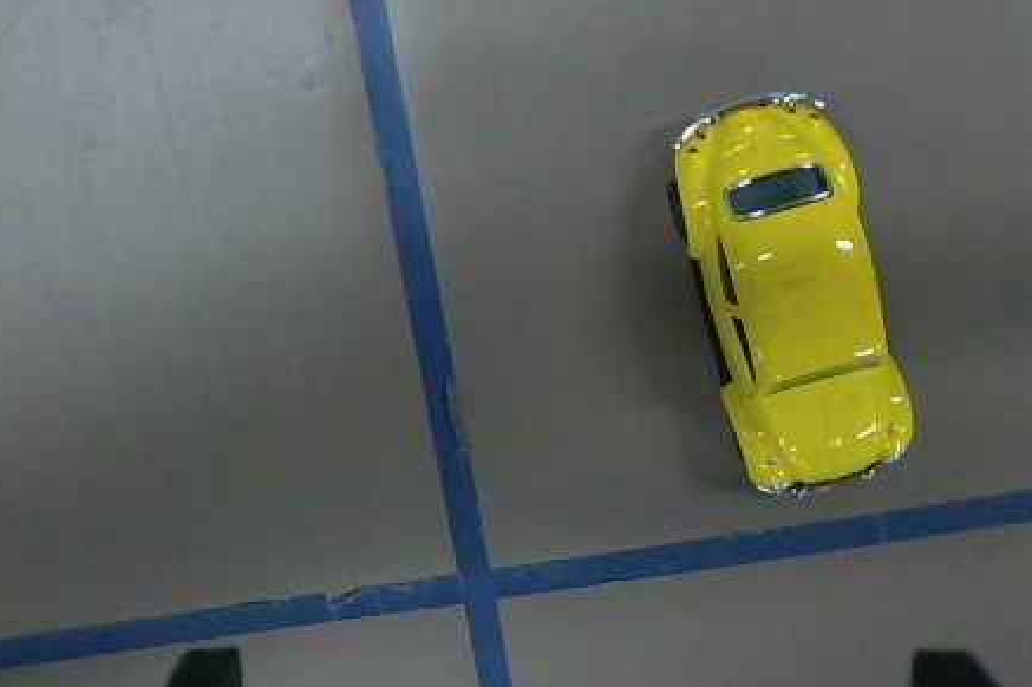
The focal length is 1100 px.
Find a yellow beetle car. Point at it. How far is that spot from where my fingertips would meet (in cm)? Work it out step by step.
Where the fingertips would meet: at (566, 677), depth ≈ 16.0 cm
Yellow beetle car: at (766, 180), depth ≈ 27.9 cm
Forward = object depth − fingertip depth = 27.9 − 16.0 = 11.9 cm
Right of the fingertips ≈ 6.0 cm
Down from the fingertips ≈ -8.4 cm
Total distance = √(forward² + right² + down²) = √(11.9² + 6.0² + (-8.4)²) = 15.8 cm
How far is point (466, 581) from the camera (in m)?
0.34
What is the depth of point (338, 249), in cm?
31.9
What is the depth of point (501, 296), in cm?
32.0
